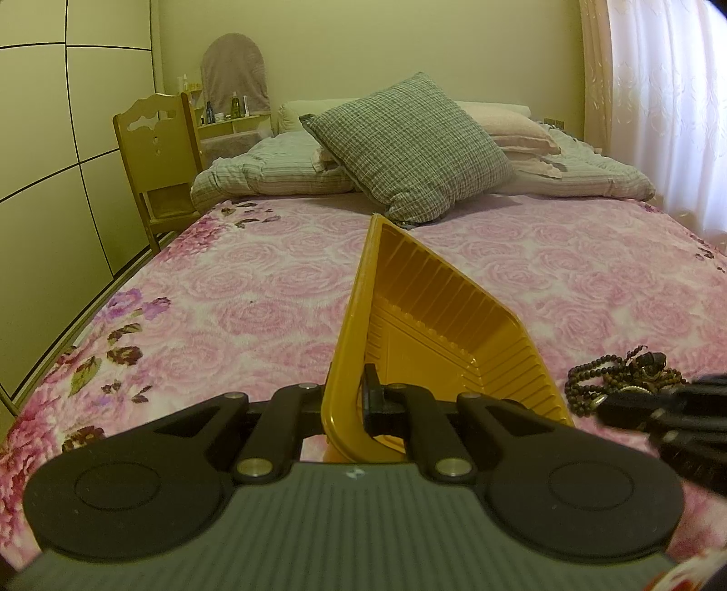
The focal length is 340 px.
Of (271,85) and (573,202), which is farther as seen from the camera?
(271,85)

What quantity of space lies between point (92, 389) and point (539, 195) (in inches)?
44.98

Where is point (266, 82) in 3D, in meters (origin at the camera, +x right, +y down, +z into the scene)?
(-0.542, -1.265, 1.768)

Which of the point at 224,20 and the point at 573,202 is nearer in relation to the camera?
the point at 573,202

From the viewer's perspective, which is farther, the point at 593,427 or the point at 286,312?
the point at 286,312

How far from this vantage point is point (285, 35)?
5.293 ft

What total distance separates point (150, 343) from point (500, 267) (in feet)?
1.816

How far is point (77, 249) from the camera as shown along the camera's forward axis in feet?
3.846

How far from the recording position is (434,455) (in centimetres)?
6.1

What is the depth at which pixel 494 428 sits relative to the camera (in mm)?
69

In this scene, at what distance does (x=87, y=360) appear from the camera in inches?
13.96

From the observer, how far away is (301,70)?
173.9cm

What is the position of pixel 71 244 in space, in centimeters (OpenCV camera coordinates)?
(-128.4, -19.3, 112.7)

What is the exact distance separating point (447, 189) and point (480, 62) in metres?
1.629

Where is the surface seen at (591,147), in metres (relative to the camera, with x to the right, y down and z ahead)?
(1.431, -0.842, 1.549)

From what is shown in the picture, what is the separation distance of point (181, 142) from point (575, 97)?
240.9 cm

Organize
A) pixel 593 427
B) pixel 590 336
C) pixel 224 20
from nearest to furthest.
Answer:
pixel 593 427
pixel 590 336
pixel 224 20

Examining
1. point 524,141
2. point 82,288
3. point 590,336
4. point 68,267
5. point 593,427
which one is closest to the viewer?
point 593,427

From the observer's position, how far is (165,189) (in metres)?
1.239

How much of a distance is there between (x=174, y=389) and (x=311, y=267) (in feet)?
1.003

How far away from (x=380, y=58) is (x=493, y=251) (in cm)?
171.4

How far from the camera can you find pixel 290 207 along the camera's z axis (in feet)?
2.804

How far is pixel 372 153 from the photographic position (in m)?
0.727
